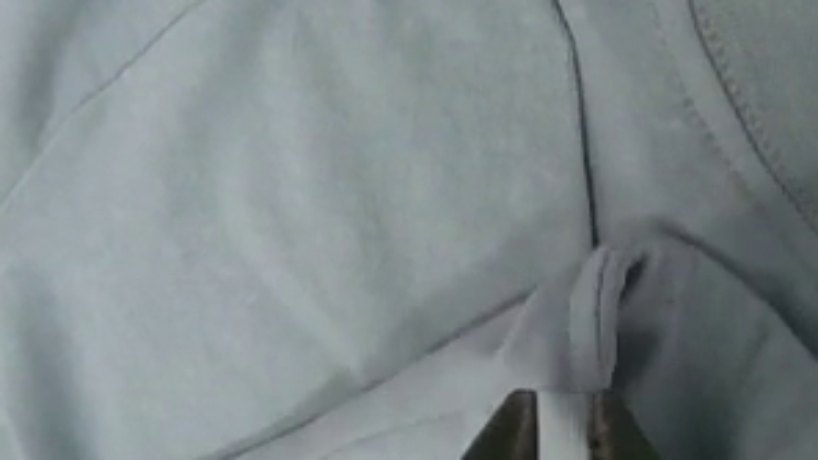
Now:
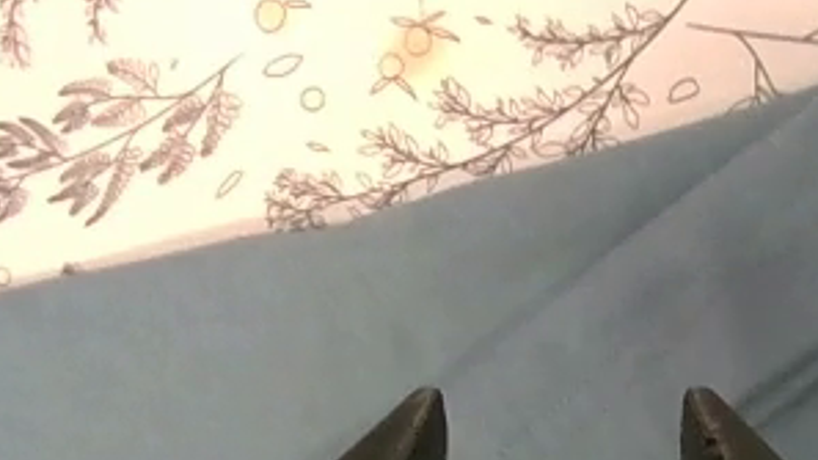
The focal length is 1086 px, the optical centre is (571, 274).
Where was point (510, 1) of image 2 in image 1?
out of view
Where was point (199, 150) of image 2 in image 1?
out of view
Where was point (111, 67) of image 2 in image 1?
out of view
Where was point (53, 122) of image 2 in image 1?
out of view
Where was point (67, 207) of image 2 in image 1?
out of view
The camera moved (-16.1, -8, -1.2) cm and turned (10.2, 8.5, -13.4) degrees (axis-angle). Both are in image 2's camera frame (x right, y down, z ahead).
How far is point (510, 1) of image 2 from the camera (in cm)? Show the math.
In image 1: out of view, so can't triangulate
Depth ≈ 23.6 cm
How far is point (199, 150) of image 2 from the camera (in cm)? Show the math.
In image 1: out of view, so can't triangulate
Depth ≈ 27.2 cm
